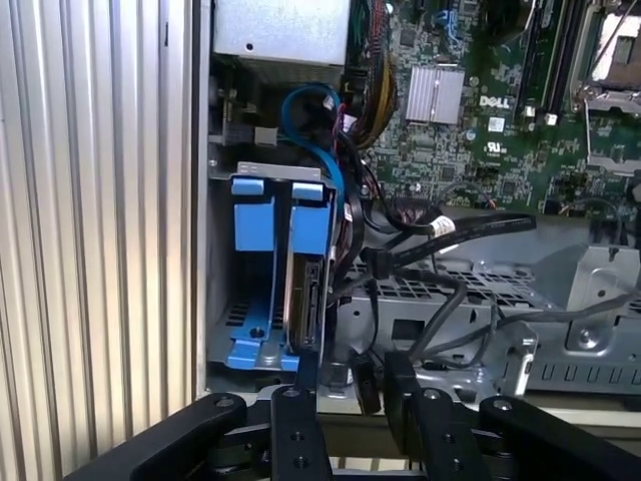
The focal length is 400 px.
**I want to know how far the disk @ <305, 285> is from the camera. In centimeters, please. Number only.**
23.2

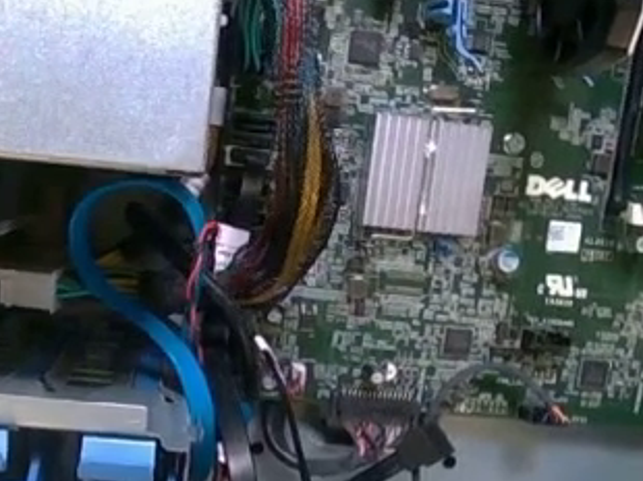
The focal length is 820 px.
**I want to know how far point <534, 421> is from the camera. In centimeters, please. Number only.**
32.8

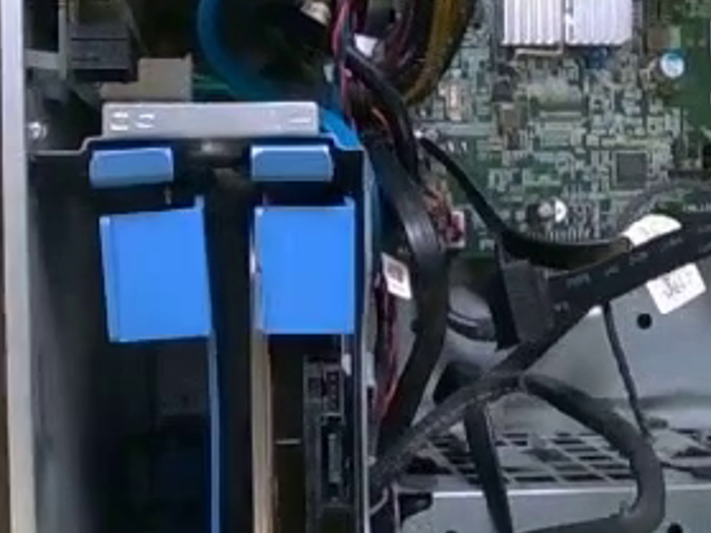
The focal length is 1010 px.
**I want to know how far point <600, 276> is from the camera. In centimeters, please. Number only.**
34.1

